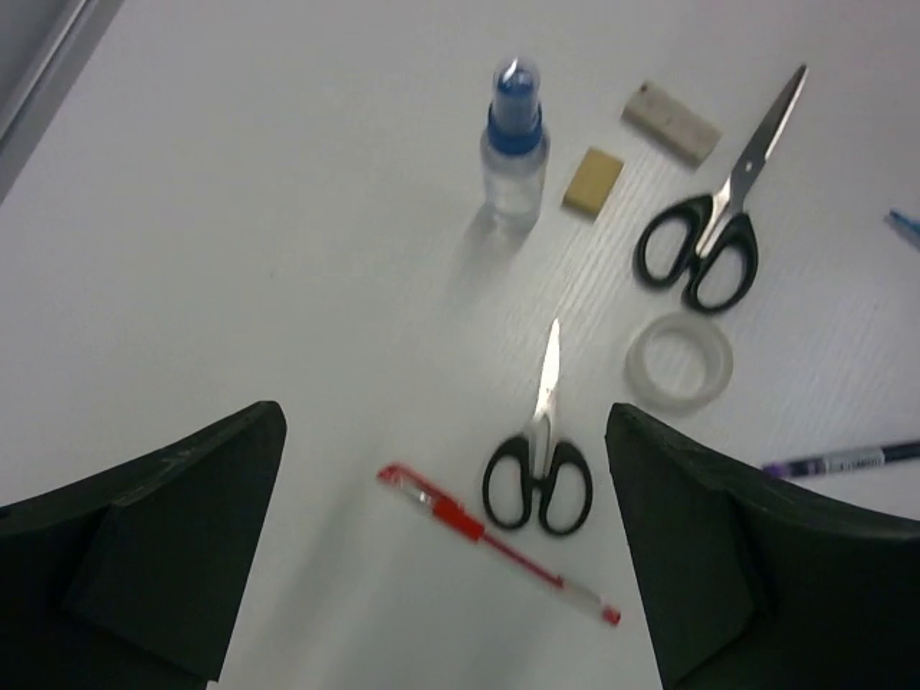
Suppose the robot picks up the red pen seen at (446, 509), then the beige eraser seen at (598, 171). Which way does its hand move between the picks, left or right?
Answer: right
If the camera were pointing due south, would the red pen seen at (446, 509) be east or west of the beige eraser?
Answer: east
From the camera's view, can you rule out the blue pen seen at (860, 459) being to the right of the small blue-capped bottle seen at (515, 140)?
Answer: no
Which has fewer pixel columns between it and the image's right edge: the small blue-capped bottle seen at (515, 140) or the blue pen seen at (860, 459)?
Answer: the blue pen
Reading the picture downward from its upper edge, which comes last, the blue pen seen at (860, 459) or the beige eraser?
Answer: the blue pen
